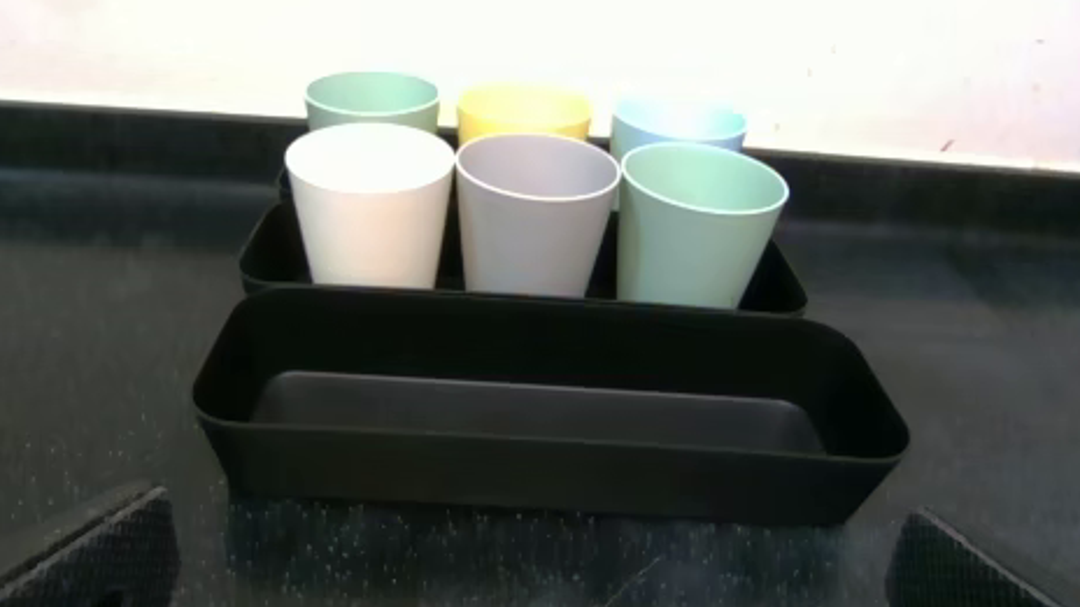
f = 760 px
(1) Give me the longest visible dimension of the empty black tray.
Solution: about 26.2 cm
